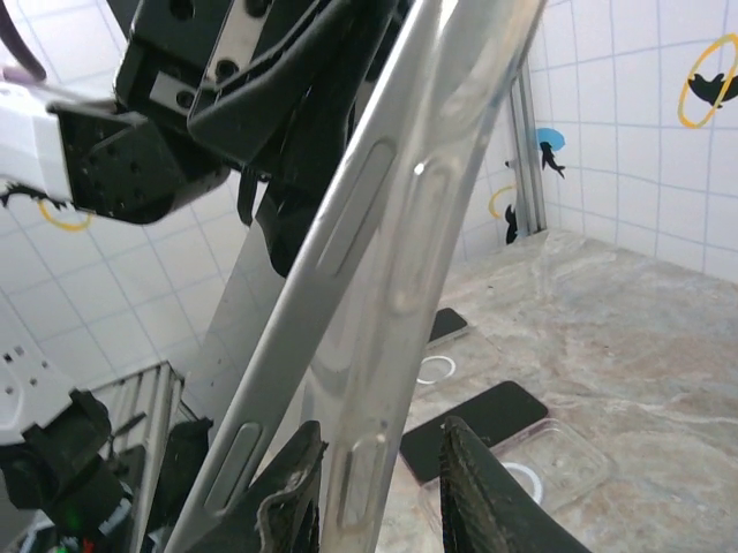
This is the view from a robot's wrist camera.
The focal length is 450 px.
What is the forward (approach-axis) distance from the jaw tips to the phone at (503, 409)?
Approximately 282 mm.
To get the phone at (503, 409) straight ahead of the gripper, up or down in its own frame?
Down.
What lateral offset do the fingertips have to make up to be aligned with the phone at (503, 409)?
126 mm to the right.
